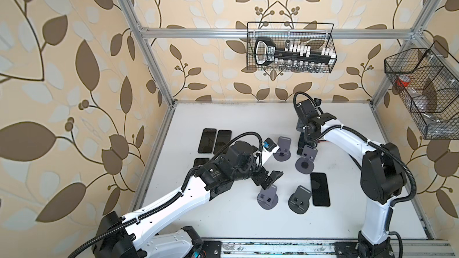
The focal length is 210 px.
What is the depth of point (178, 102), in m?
1.262
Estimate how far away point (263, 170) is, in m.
0.650
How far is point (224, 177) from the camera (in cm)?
56.0
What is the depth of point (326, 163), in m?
0.980
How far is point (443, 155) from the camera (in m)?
0.807
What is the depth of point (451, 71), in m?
0.746
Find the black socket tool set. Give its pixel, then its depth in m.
(266, 53), 0.862 m
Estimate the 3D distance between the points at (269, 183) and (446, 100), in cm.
67.8
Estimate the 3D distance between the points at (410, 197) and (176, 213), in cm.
52.3
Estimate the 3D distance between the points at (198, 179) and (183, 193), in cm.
5.0
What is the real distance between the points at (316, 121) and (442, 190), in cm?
58.3
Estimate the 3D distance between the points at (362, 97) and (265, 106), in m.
0.565
